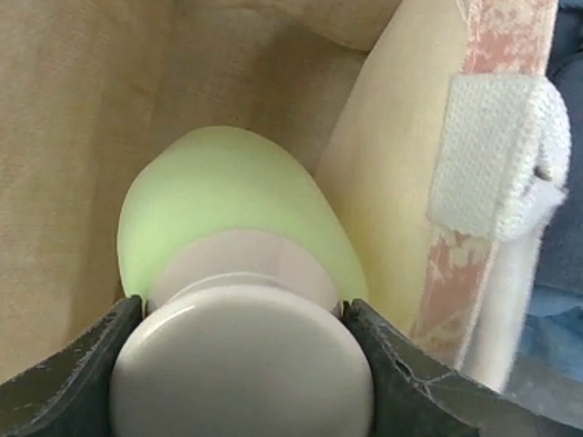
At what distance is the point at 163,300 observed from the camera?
0.419ft

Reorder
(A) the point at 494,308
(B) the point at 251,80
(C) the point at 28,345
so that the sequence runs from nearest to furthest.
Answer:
(A) the point at 494,308 < (C) the point at 28,345 < (B) the point at 251,80

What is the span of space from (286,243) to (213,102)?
0.798 ft

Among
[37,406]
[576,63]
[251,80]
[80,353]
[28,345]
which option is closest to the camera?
[37,406]

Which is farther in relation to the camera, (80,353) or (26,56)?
(26,56)

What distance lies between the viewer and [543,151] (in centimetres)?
13.3

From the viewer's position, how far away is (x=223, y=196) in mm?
156

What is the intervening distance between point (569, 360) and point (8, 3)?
32.6 cm

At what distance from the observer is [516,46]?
141 millimetres

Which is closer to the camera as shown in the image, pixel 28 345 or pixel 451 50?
pixel 451 50

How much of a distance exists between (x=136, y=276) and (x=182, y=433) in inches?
2.28

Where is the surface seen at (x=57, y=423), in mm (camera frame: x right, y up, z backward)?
(-31, -27, -77)

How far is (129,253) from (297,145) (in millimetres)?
223

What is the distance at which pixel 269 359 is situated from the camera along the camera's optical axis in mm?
103

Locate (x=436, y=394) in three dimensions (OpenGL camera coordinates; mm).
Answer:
(21, -26, -88)

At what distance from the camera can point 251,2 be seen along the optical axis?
32.4 centimetres

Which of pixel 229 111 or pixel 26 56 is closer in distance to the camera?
pixel 26 56

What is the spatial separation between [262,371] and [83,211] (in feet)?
0.638

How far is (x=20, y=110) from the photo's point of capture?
0.202 metres

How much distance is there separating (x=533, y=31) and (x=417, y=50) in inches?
2.31

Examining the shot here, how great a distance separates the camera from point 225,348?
102 millimetres

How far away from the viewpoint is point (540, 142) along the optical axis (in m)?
0.133

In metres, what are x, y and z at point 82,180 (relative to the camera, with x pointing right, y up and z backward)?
(-0.094, 0.017, -0.264)
